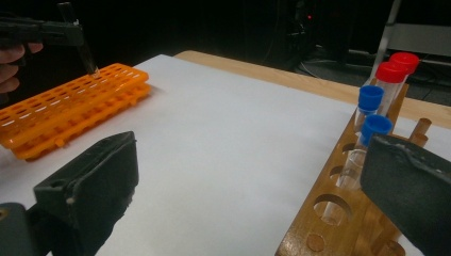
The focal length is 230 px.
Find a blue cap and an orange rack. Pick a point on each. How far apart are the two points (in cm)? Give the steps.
Blue cap: pixel (371, 92), depth ≈ 17.7 cm
Orange rack: pixel (47, 120), depth ≈ 35.1 cm
Difference across the image ≈ 38.6 cm
Depth difference = 35.1 − 17.7 = 17.4 cm
Straight-line distance = √(difference across the image² + depth difference²) = √(38.6² + 17.4²) = 42.3 cm
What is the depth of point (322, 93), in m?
0.448
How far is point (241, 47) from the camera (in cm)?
161.9
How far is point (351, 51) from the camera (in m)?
1.934
